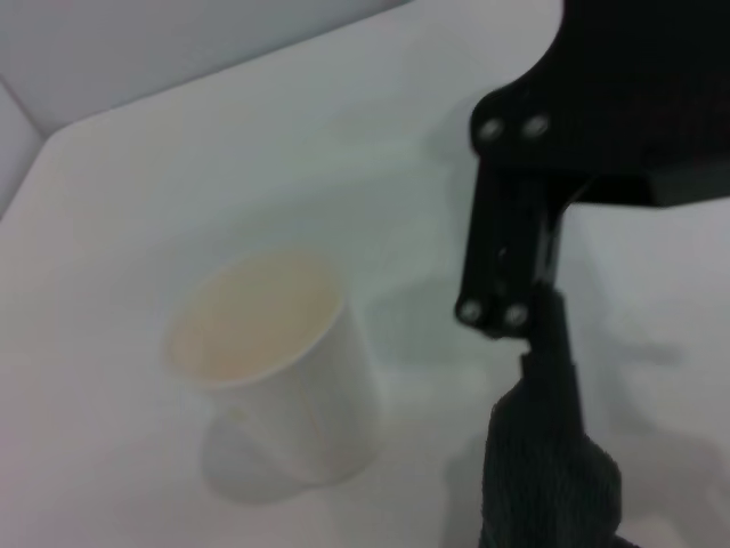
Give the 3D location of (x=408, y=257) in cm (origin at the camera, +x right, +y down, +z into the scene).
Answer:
(2.8, -1.1, 37.6)

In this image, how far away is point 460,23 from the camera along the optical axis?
1.866ft

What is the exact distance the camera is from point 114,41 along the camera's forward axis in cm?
63.1

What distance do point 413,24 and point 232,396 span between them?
448 millimetres

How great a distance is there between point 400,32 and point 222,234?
259 mm

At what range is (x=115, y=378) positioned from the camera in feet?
1.25

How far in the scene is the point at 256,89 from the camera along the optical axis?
0.60 metres

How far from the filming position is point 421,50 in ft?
1.82

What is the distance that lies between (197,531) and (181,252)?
0.678 feet

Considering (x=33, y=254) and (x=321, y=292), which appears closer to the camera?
(x=321, y=292)

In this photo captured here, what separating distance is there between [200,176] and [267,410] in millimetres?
312

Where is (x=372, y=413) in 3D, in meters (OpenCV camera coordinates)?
(0.006, 0.058, 0.292)

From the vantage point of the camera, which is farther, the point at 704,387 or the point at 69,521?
the point at 69,521

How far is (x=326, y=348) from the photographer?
242mm

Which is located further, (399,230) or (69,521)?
(399,230)

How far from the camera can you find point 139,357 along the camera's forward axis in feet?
1.27

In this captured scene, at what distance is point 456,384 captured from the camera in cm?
30.5

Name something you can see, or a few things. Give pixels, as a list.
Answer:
- rag (548, 468)
